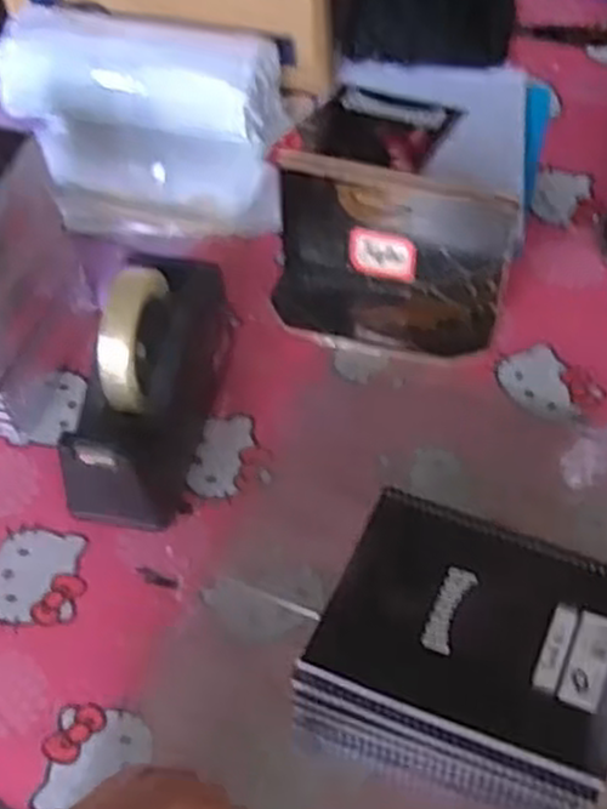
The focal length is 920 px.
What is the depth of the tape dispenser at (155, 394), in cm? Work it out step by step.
Opposite edges: (188, 259), (107, 525)
Actual size ≈ 20.6 cm
Size in the image = √((188 − 107)² + (525 − 259)²) = 278 px
Distance = focal length × actual size ÷ size in the image = 920 × 20.6 ÷ 278 = 68.2 cm
